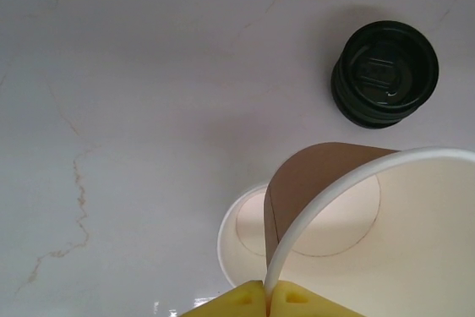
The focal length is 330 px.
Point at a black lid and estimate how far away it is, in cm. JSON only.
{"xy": [384, 77], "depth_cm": 31.6}
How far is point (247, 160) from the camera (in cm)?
34.6
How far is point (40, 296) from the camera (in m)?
0.33
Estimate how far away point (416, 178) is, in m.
0.14
